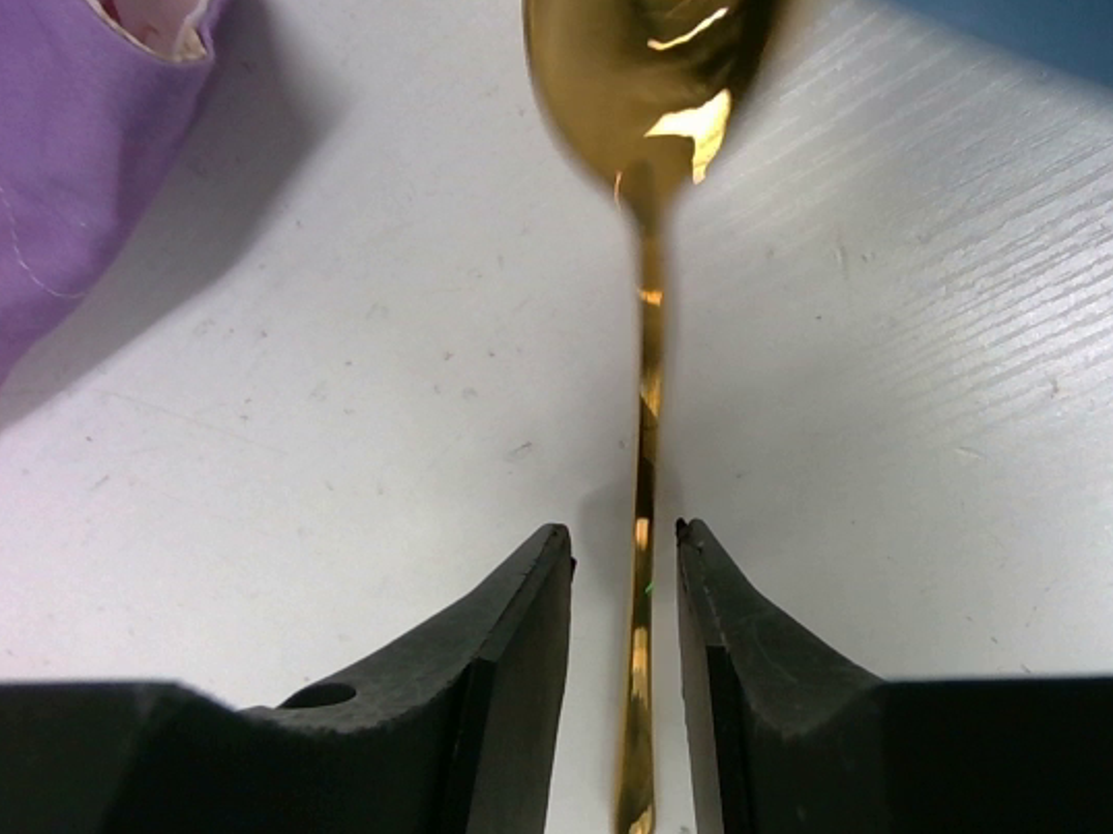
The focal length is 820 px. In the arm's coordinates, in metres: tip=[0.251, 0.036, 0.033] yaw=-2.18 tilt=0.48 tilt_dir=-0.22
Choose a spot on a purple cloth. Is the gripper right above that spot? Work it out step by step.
Purple cloth: at (89, 114)
Going straight down, the gripper lands at: (636, 504)
Error right in the picture ~ -0.065 m
Error up in the picture ~ 0.074 m
Picture right, in the arm's axes = (cos(yaw), sin(yaw)) = (cos(-2.18), sin(-2.18)) = (-0.572, -0.820)
Picture up, in the arm's axes = (-sin(yaw), cos(yaw)) = (0.820, -0.572)
Move = error right * picture right + error up * picture up = -0.065 * (-0.572, -0.820) + 0.074 * (0.820, -0.572) = (0.098, 0.011) m
New position = tip + move = (0.251, 0.036) + (0.098, 0.011) = (0.349, 0.047) m
Distance to move = sqrt(0.098**2 + 0.011**2) = 0.099 m
Lined up (within 0.02 m)? 0.099 >= 0.02, so no
